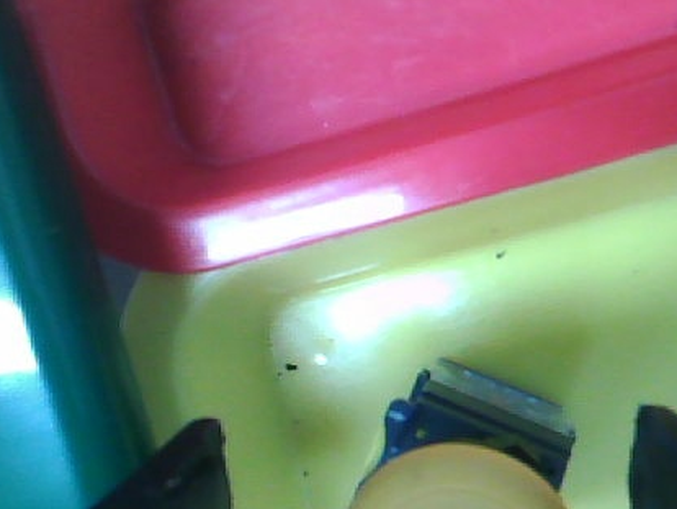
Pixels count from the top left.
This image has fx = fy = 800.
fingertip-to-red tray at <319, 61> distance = 4.5 inches
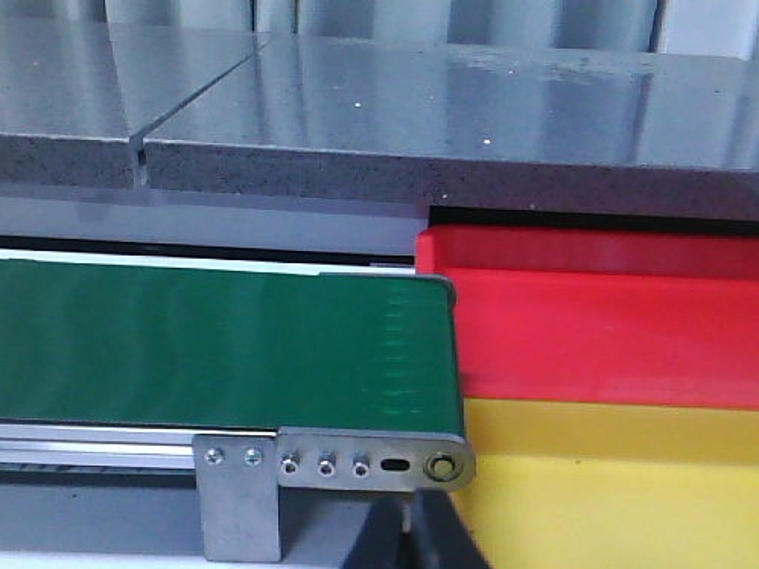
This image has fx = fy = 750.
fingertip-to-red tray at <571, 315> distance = 17.7 inches
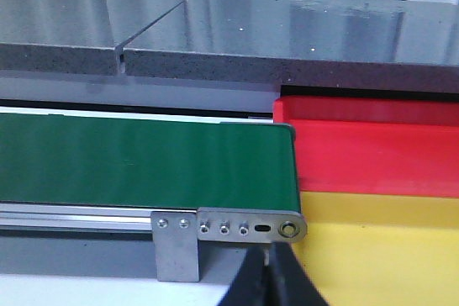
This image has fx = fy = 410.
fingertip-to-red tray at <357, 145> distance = 17.7 inches
